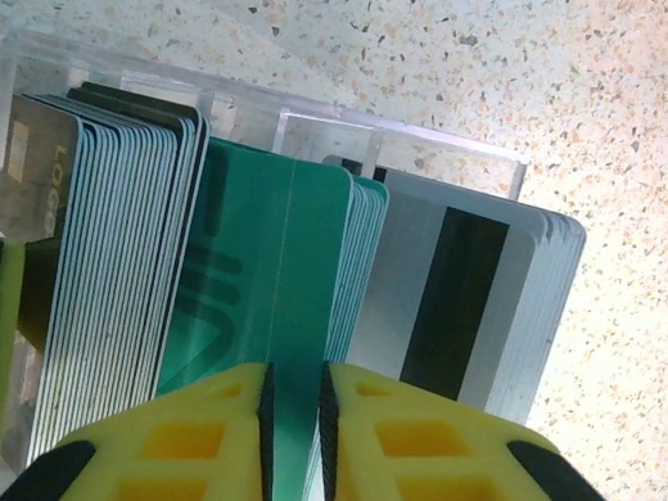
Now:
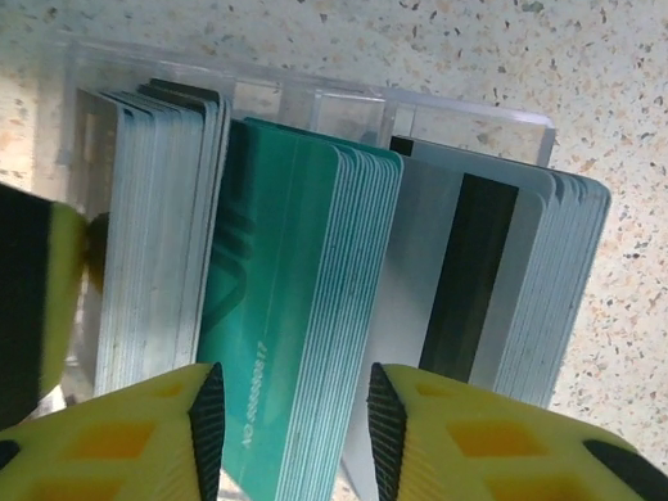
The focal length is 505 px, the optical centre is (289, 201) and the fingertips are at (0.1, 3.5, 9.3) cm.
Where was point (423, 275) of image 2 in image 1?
[399, 308]
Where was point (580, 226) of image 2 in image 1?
[561, 264]
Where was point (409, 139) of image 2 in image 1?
[382, 168]
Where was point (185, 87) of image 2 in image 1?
[140, 98]
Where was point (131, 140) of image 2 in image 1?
[91, 160]
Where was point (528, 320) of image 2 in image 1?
[514, 358]
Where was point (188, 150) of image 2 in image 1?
[158, 174]
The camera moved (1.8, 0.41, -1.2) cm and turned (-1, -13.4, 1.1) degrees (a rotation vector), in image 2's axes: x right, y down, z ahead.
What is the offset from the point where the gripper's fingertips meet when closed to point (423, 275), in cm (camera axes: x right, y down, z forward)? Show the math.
In image 1: (399, 308)
Lens distortion: small
With the camera's turn undone = (399, 308) rotated by (1, 13.4, -1.1) degrees = (533, 304)
Parallax in x = 533 − 423 = 110 px
Pixels from centre = 533 − 289 = 244 px
Depth = (focal length × move right − pixels from centre × move ahead) ÷ parallax = (505 × 1.8 − 244 × (-1.2)) ÷ 110 = (909 − (-292.8)) ÷ 110 = 1201.8 ÷ 110 = 10.9 cm
Right of the camera = (x − centre x) × depth ÷ focal length = (423 − 289) × 10.9 ÷ 505 = 2.9 cm
Down from the camera = (y − centre y) × depth ÷ focal length = (275 − 201) × 10.9 ÷ 505 = 1.6 cm
Offset = (right, down, depth) − fingertips = (2.9, 1.6, 10.9) − (0.1, 3.5, 9.3) = (2.8, -1.9, 1.6) cm
Between the fingers? no
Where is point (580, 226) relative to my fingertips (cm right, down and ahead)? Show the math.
In image 1: (561, 264)
Lens distortion: small
With the camera's turn undone = (561, 264) rotated by (1, 13.4, -1.1) degrees = (740, 258)
Parallax in x = 740 − 580 = 160 px
Pixels from centre = 740 − 289 = 451 px
Depth = (focal length × move right − pixels from centre × move ahead) ÷ parallax = (505 × 1.8 − 451 × (-1.2)) ÷ 160 = (909 − (-541.2)) ÷ 160 = 1450.2 ÷ 160 = 9.1 cm
Right of the camera = (x − centre x) × depth ÷ focal length = (580 − 289) × 9.1 ÷ 505 = 5.2 cm
Down from the camera = (y − centre y) × depth ÷ focal length = (226 − 201) × 9.1 ÷ 505 = 0.5 cm
Offset = (right, down, depth) − fingertips = (5.2, 0.5, 9.1) − (0.1, 3.5, 9.3) = (5.1, -3.0, -0.2) cm
Between the fingers? no
